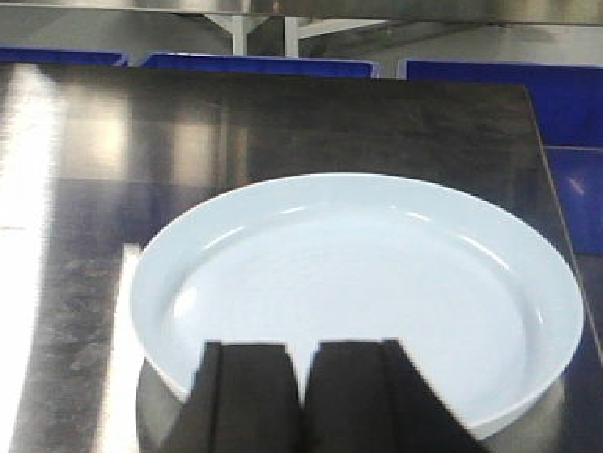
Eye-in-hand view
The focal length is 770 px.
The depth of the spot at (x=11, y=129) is 20.0 inches.
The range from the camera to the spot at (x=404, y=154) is 18.5 inches.
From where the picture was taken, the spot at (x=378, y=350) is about 4.3 inches away.
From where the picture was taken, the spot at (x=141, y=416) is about 11.3 inches away.
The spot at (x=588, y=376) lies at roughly 11.9 inches from the camera.
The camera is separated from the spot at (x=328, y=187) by 15.7 inches.
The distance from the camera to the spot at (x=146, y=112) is 20.9 inches.
